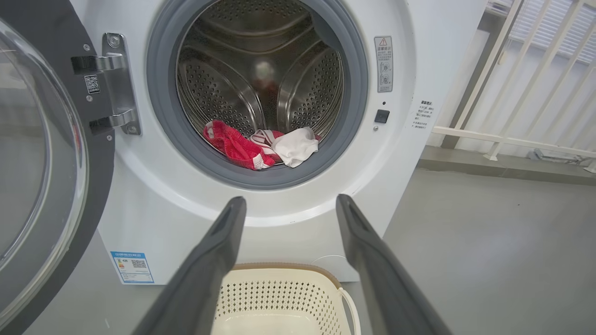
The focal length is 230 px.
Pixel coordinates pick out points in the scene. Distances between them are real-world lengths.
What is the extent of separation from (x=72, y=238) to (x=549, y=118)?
97.14 inches

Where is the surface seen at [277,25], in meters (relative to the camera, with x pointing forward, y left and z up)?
(0.605, 0.057, 0.423)

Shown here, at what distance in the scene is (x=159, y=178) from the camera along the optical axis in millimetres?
406

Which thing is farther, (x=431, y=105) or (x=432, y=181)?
(x=432, y=181)

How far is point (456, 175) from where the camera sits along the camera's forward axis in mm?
1465

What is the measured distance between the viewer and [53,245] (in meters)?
0.202

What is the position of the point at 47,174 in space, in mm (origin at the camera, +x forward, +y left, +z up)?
(218, 257, 6)

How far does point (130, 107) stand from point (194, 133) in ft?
0.371

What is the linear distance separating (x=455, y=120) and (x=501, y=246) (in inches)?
35.59

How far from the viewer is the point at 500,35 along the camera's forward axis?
4.044 feet

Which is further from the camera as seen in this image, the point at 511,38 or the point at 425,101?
the point at 511,38

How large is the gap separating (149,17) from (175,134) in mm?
163

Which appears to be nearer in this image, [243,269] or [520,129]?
[243,269]

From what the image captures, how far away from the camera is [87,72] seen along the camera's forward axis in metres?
0.258

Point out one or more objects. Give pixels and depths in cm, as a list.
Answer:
- white cloth [295,146]: 48.7 cm
- white washing machine [409,153]: 42.4 cm
- cream basket [280,298]: 53.4 cm

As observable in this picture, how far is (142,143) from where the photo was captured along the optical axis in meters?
0.371

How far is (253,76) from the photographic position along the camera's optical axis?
669 millimetres

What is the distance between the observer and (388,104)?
0.388 meters
